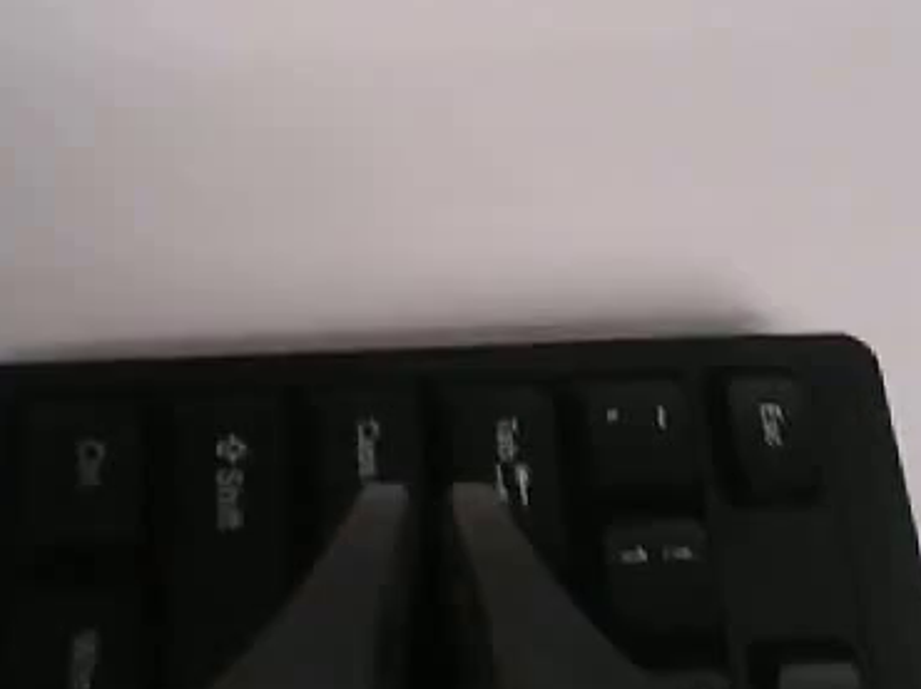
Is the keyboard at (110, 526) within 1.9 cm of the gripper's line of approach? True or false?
false
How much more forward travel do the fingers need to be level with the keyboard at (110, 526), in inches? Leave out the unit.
1.6
